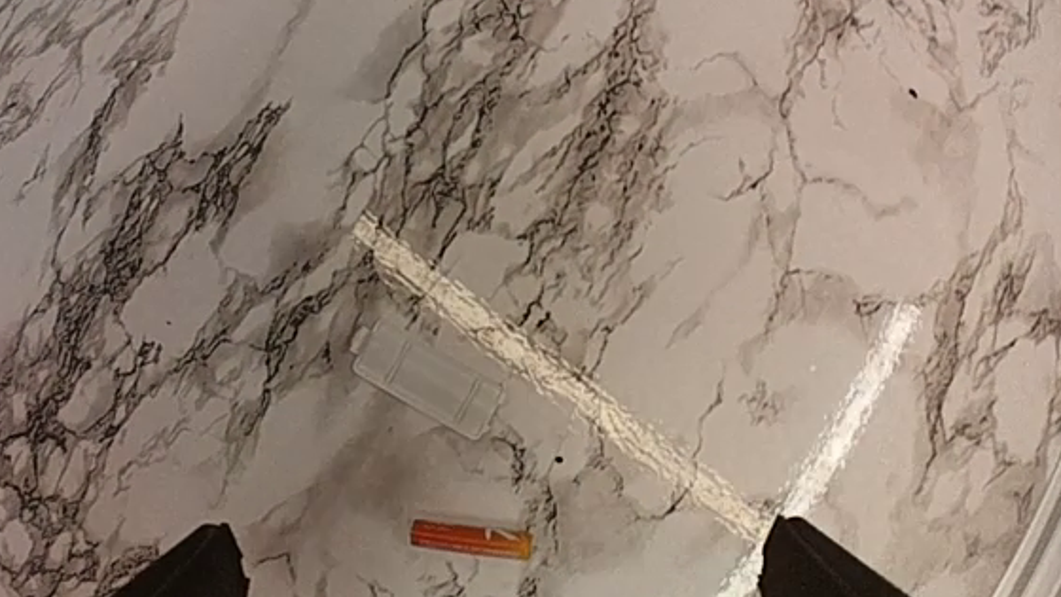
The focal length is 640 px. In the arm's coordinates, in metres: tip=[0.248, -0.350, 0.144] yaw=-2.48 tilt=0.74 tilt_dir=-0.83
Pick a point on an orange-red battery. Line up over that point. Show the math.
Orange-red battery: pixel (438, 535)
Spot straight below the gripper: (531, 494)
Gap right in the image ≈ -0.032 m
Gap up in the image ≈ -0.014 m
Image right, in the arm's axes = (cos(yaw), sin(yaw)) = (cos(-2.48), sin(-2.48)) = (-0.789, -0.614)
Image up, in the arm's axes = (-sin(yaw), cos(yaw)) = (0.614, -0.789)
Move = gap right × image right + gap up × image up = -0.032 × (-0.789, -0.614) + (-0.014) × (0.614, -0.789) = (0.017, 0.031) m
Target = tip + move = (0.248, -0.350) + (0.017, 0.031) = (0.265, -0.319) m
Length of the move = √(0.017² + 0.031²) = 0.035 m
Already lined up (within 0.02 m)? 0.035 ≥ 0.02, so no
